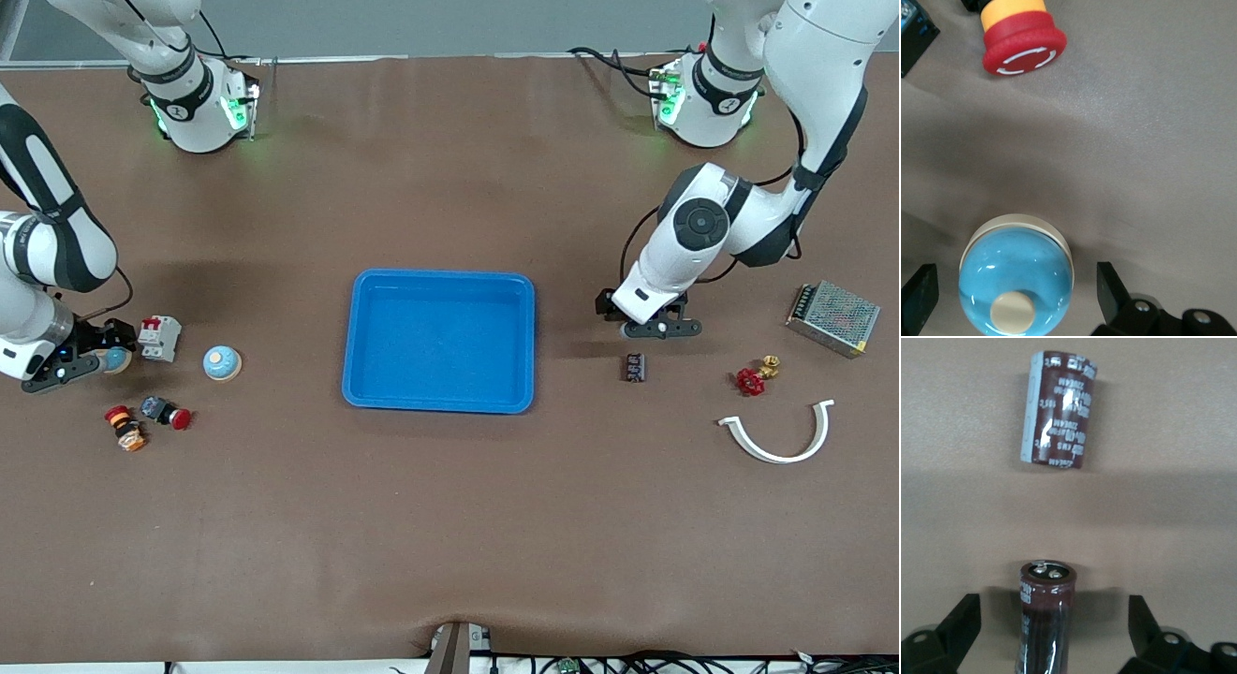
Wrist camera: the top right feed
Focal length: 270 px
the blue bell at pixel <1016, 276> depth (inches) = 4.8
